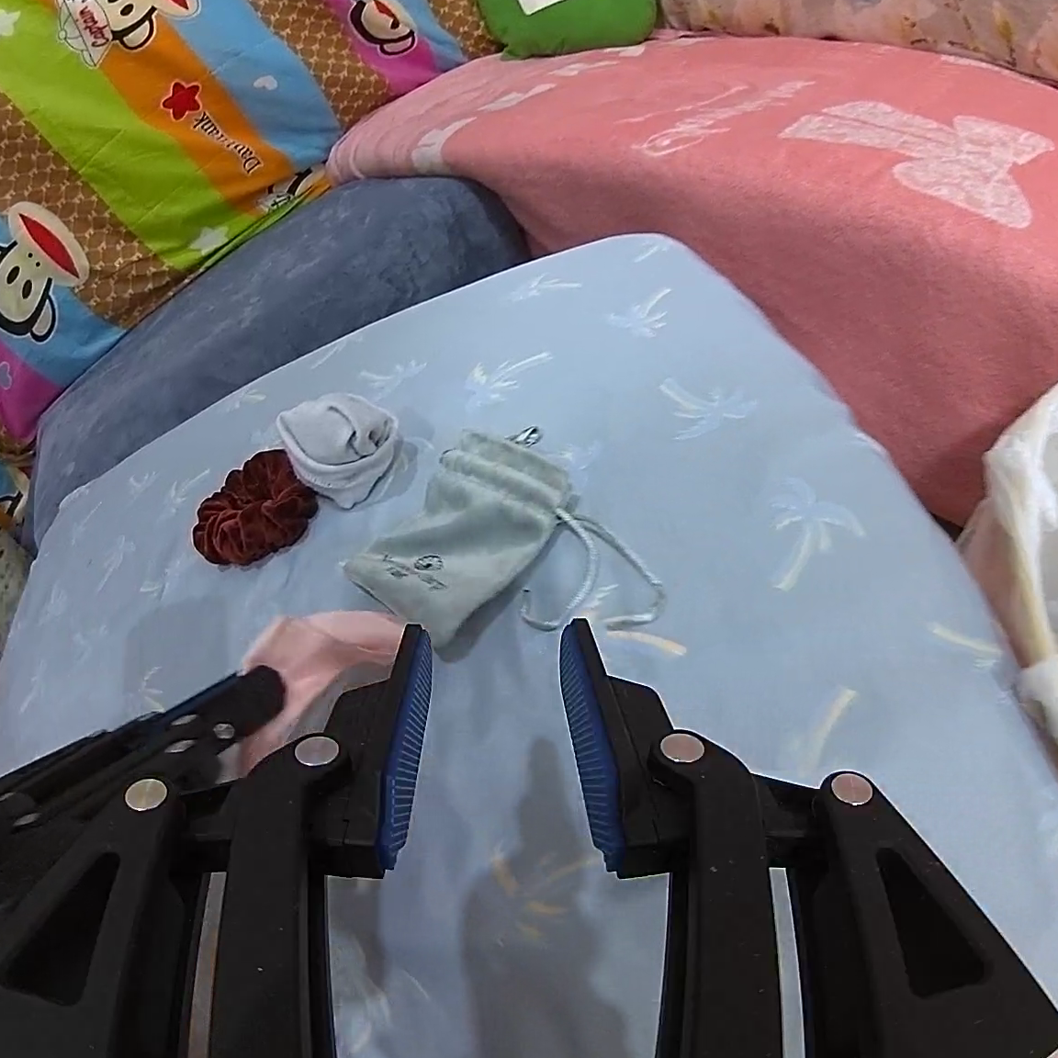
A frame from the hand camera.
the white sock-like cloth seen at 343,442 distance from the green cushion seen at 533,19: 107 cm.
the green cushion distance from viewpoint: 80 cm.
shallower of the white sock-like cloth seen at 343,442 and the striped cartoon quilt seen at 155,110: The white sock-like cloth.
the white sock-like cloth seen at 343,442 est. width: 6 cm.
